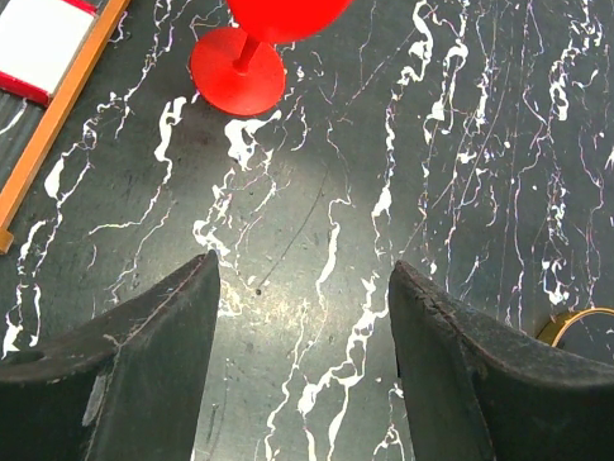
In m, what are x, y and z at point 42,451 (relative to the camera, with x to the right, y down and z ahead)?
(-0.030, 0.025, 0.057)

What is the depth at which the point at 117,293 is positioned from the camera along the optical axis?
0.320m

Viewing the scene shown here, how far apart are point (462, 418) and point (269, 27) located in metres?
0.248

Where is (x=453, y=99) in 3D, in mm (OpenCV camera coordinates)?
(136, -122, 454)

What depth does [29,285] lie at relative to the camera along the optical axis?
0.993 ft

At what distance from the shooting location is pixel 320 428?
0.352 metres

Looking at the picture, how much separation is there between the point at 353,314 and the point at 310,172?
11.3 cm

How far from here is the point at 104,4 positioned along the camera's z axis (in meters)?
0.350

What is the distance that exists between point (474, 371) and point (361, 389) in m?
0.309

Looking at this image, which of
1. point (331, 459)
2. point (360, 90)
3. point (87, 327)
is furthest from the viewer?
point (360, 90)

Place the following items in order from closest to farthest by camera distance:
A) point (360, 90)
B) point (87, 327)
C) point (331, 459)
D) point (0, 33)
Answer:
point (87, 327)
point (0, 33)
point (331, 459)
point (360, 90)

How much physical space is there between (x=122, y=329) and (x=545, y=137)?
494 millimetres

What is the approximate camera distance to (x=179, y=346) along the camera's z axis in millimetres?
108

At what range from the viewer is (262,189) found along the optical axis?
1.211 ft

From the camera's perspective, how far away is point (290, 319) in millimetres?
358

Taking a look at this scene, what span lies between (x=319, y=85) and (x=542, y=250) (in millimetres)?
254

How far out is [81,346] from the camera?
3.24 inches

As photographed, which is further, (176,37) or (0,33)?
(176,37)

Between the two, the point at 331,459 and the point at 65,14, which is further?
the point at 331,459

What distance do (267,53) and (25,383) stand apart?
1.213 feet

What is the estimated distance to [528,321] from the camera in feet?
1.430

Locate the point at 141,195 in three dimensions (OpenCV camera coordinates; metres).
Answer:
(-0.113, -0.024, 0.336)

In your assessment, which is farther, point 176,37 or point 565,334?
point 565,334
